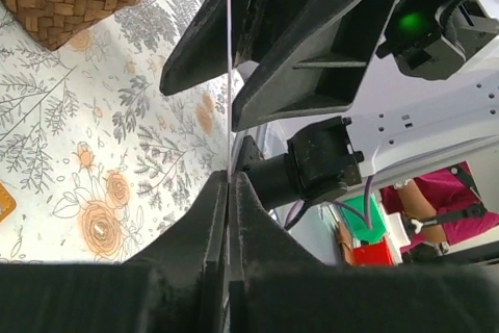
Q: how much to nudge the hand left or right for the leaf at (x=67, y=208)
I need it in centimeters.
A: left 10.8 cm
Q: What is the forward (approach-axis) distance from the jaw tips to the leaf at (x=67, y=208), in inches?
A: approx. 2.5 in
